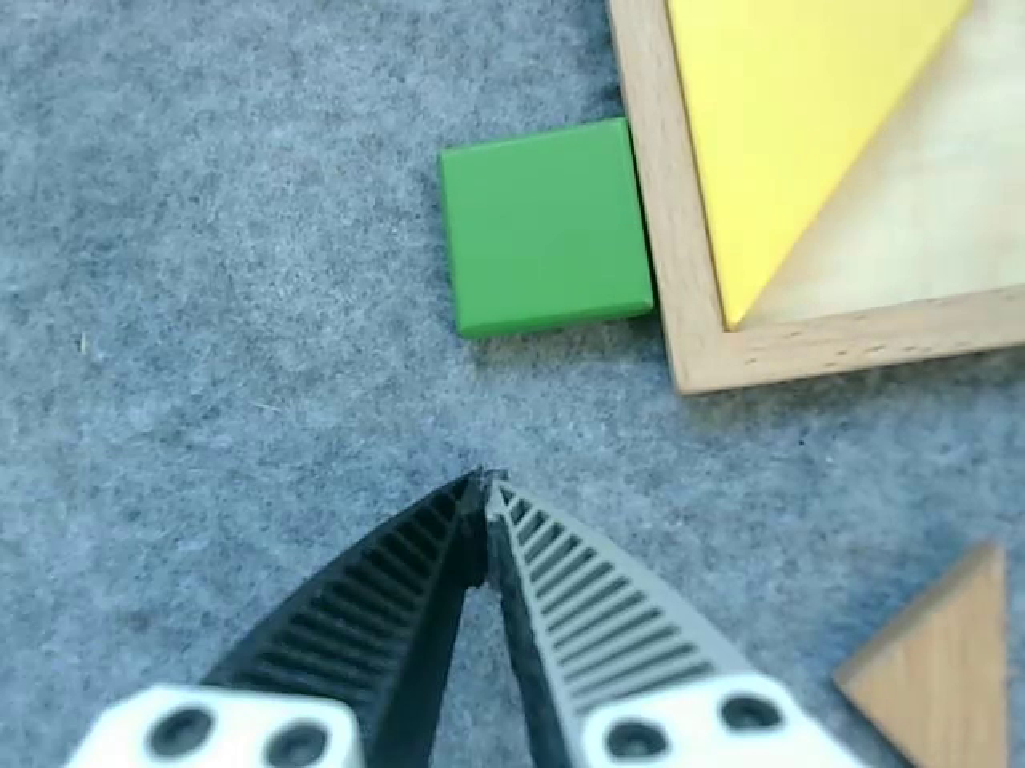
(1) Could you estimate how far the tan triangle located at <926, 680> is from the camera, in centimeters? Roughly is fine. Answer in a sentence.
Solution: The estimated depth of the tan triangle located at <926, 680> from the camera is 11 centimeters.
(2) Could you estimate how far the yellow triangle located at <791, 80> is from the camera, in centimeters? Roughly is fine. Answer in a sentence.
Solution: The estimated depth of the yellow triangle located at <791, 80> from the camera is 12 centimeters.
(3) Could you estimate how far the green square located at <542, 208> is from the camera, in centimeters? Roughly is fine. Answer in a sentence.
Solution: The estimated depth of the green square located at <542, 208> from the camera is 12 centimeters.
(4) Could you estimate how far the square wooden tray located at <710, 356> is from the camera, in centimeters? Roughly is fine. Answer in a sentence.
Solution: The estimated depth of the square wooden tray located at <710, 356> from the camera is 12 centimeters.
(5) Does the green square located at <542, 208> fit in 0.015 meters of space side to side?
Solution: Nope
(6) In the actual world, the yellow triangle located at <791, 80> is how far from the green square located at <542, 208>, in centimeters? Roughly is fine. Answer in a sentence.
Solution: Measured in 3D, the distance from the yellow triangle located at <791, 80> to the green square located at <542, 208> is 5 centimeters.
